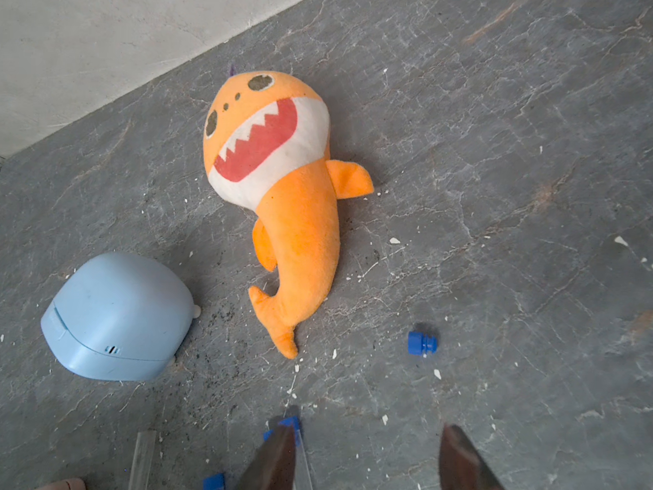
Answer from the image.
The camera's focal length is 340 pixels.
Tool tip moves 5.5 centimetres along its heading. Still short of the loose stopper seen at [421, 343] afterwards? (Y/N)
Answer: Y.
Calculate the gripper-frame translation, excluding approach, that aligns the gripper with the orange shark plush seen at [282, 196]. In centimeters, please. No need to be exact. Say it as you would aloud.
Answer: Left seven centimetres, up zero centimetres.
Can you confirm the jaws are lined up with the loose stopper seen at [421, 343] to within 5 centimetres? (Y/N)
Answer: N.
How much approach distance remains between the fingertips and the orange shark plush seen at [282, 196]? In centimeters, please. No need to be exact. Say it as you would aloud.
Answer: Nineteen centimetres.
